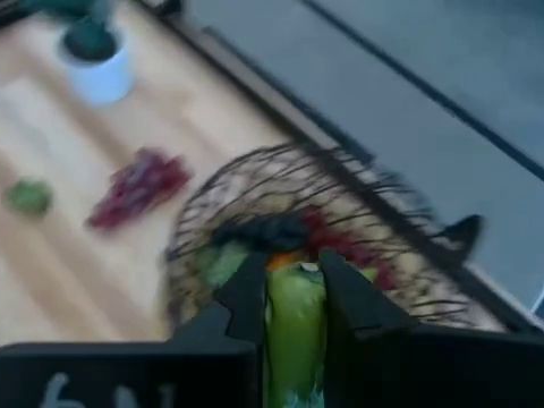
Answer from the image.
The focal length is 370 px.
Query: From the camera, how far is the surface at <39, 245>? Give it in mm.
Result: Looks like 422 mm.
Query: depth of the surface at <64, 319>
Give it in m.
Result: Approximately 0.394 m.
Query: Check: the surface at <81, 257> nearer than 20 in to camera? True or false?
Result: true
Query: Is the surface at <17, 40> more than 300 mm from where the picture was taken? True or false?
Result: true
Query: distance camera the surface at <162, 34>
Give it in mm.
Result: 611 mm, roughly.
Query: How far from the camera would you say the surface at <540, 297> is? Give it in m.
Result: Approximately 1.548 m.
